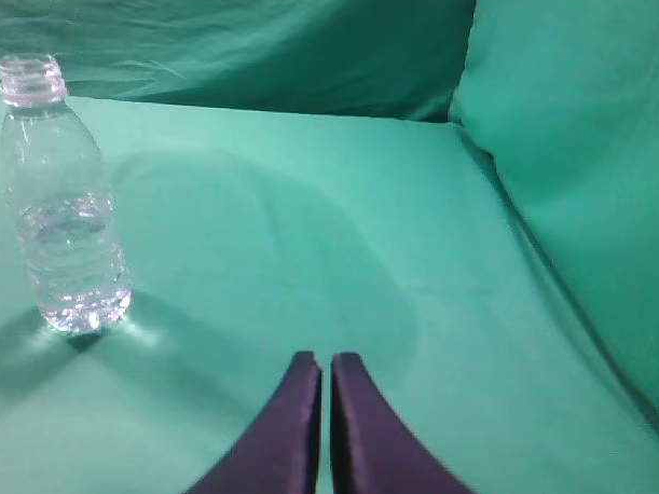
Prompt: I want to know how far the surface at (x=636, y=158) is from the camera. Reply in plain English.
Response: Its depth is about 34.2 centimetres.

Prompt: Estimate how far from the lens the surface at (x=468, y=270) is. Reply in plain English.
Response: 43.1 centimetres, roughly.

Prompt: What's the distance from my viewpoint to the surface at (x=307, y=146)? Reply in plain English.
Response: Roughly 59.8 centimetres from the viewpoint.

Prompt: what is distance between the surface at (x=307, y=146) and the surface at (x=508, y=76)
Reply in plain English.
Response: I get 22.2 centimetres.

